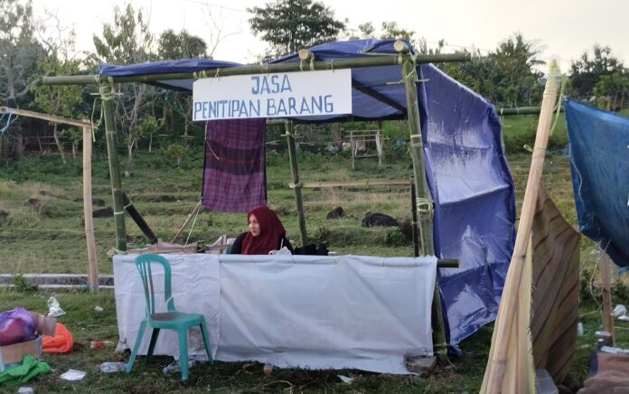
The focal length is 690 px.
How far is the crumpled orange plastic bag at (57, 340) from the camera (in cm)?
614.1
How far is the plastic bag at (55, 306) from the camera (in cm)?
753.1
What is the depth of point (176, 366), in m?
5.492
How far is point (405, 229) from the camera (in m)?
13.055
